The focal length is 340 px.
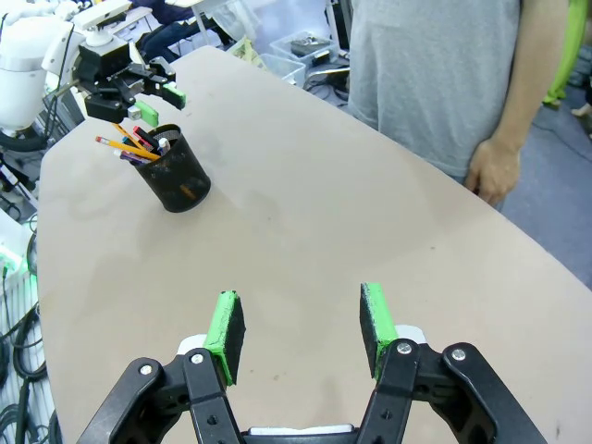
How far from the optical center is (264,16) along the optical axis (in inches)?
116.63

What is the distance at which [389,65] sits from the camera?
0.500 m

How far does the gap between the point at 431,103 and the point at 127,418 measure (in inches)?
21.81

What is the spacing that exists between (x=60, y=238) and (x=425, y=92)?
2.219ft

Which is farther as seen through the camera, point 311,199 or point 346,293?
point 311,199

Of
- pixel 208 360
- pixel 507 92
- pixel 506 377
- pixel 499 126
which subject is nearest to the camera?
pixel 208 360

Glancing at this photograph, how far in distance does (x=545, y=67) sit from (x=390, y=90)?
10.71 inches

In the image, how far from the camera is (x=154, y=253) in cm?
42.3

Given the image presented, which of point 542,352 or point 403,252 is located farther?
point 403,252

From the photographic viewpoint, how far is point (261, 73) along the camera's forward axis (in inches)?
25.43

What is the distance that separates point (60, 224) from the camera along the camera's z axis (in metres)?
0.527

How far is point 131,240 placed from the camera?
0.449 meters

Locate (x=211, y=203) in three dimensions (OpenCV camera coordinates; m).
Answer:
(-0.118, -0.035, 0.452)

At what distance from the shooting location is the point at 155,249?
42.8 centimetres

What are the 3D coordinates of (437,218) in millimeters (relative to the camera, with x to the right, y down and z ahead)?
(159, -12, 355)

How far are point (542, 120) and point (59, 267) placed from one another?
2.153m

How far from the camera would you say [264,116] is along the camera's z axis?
0.546 metres

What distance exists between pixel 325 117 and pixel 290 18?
2.927 metres

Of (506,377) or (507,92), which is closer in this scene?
(506,377)

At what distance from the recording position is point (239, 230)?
1.353 ft

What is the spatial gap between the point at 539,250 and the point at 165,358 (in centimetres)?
42.8

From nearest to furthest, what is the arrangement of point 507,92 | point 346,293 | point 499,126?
point 346,293 → point 507,92 → point 499,126

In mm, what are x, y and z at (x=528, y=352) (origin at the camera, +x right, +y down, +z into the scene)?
(217, 116, 246)
